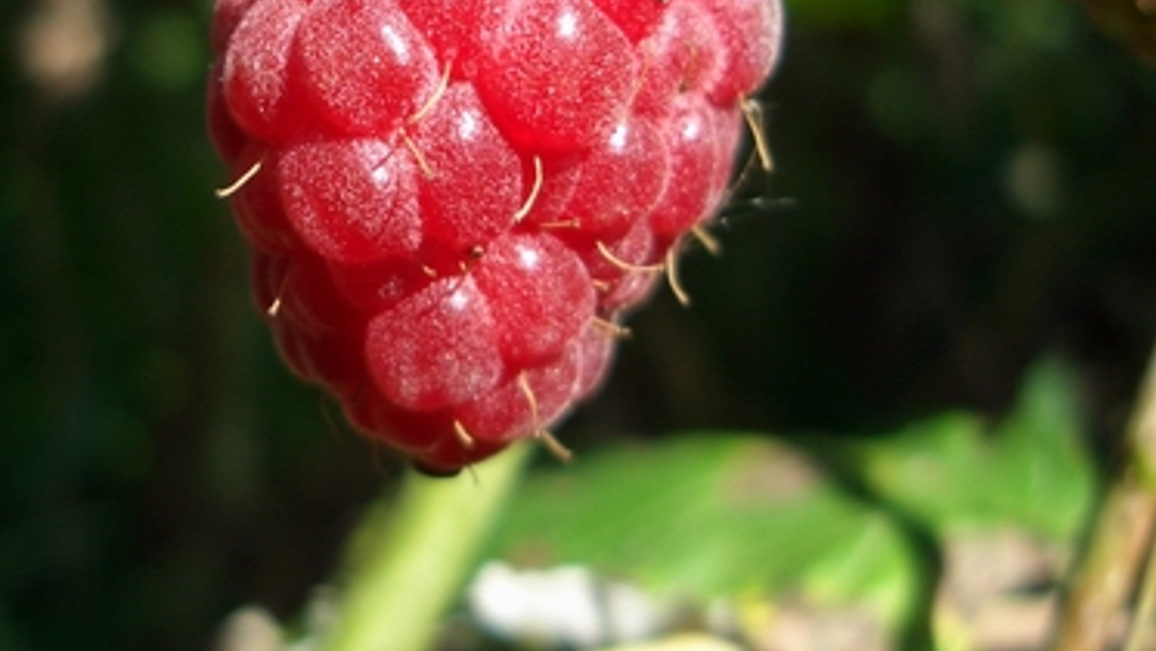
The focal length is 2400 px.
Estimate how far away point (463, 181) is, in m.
0.079
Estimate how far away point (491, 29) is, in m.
0.079
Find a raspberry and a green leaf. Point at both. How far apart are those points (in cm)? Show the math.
Raspberry: pixel (472, 88), depth ≈ 8.0 cm
Green leaf: pixel (717, 528), depth ≈ 12.6 cm
Difference in the image plane ≈ 2.6 cm
Depth difference = 12.6 − 8.0 = 4.6 cm
Distance = √(difference in the image plane² + depth difference²) = √(2.6² + 4.6²) = 5.3 cm
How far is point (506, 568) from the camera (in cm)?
12.3
